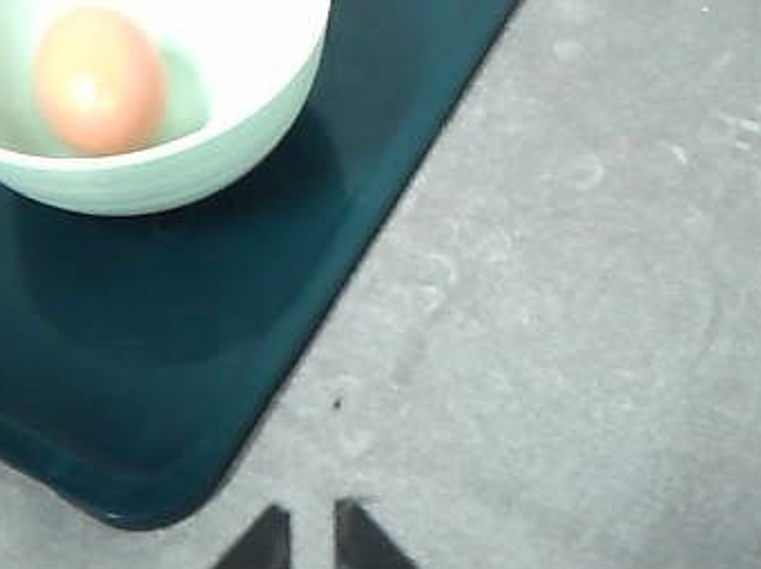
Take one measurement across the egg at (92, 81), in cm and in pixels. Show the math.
Real size ≈ 4.0 cm
Endpoints: (34, 81), (164, 81)
Size in pixels = 164 − 34 = 130 px
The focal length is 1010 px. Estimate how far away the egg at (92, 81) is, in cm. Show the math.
Depth = focal length × real size ÷ size in pixels = 1010 × 4.0 ÷ 130 = 31.1 cm
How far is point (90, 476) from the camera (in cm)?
28.8
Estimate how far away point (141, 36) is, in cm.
33.0
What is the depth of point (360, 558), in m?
0.107
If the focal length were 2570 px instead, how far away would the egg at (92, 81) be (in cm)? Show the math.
Depth = focal length × real size ÷ size in pixels = 2570 × 4.0 ÷ 130 = 79.1 cm
